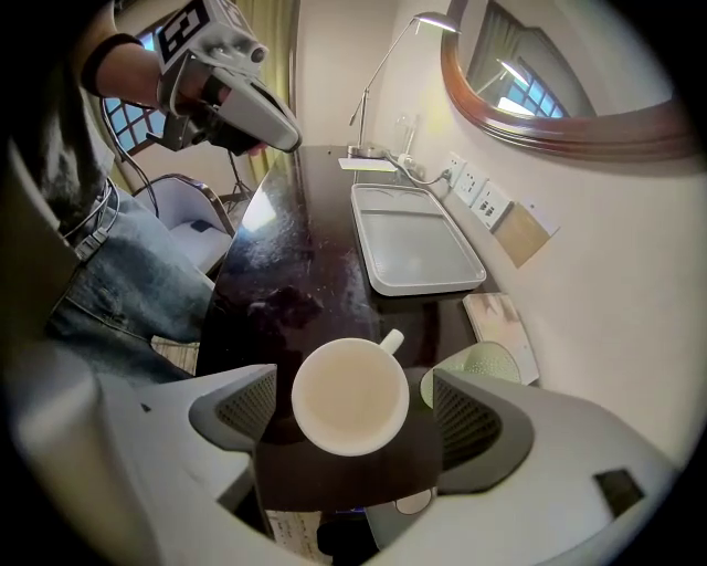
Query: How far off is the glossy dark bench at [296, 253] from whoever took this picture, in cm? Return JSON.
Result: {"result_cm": 28.2}
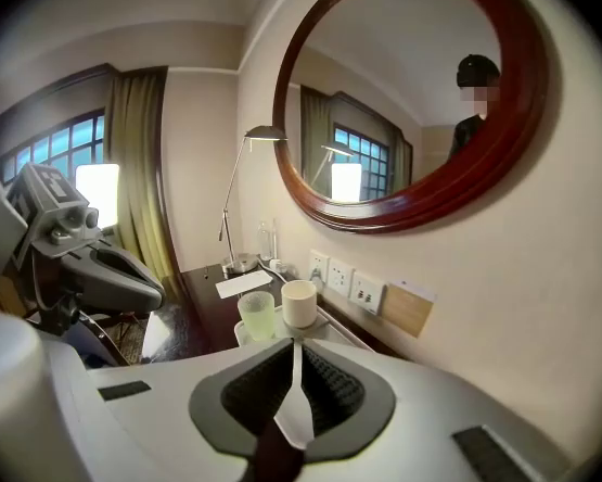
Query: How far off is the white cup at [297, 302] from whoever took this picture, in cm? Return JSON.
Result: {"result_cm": 34.2}
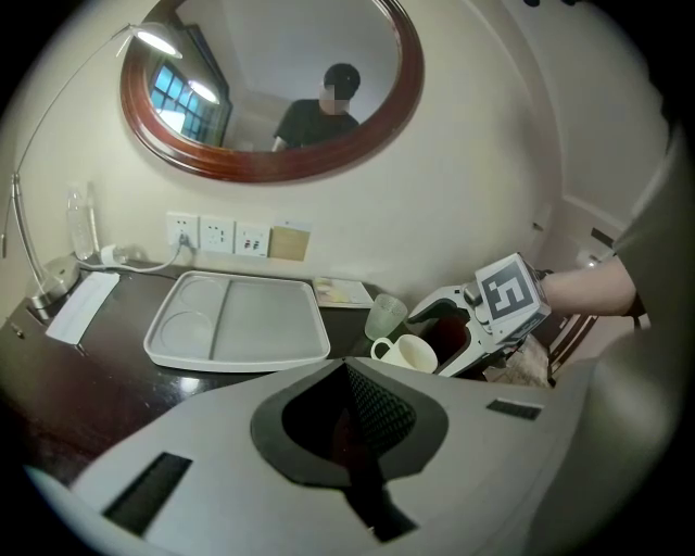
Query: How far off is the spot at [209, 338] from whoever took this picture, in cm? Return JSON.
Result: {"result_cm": 21.8}
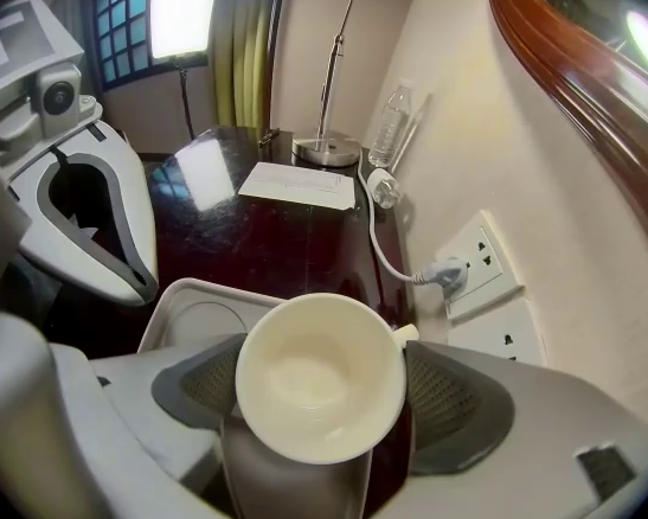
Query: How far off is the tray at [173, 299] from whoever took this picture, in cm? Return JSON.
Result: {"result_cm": 15.7}
